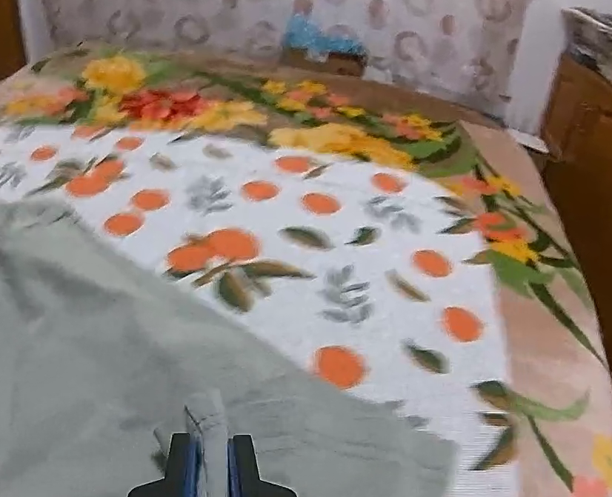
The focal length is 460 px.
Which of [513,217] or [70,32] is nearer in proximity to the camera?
[513,217]

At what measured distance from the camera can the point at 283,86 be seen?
1.18 m

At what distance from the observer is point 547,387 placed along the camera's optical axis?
1.749 ft

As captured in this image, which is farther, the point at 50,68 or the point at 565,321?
the point at 50,68

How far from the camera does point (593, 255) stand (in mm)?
1437

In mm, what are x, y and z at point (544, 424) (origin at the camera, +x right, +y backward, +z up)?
(284, -485, -178)

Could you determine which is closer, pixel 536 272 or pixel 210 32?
pixel 536 272

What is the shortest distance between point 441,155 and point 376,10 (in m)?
1.02

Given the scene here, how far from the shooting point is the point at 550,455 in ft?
1.48

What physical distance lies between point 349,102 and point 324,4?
81.0cm

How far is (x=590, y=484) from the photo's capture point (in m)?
0.43

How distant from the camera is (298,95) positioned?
1.15 meters

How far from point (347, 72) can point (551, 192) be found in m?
0.91

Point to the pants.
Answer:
(65, 392)

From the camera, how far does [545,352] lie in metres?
0.58

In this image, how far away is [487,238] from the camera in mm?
776

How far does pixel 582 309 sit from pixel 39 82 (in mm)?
1254

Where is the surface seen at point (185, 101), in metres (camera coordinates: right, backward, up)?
(-0.253, -1.048, 0.341)
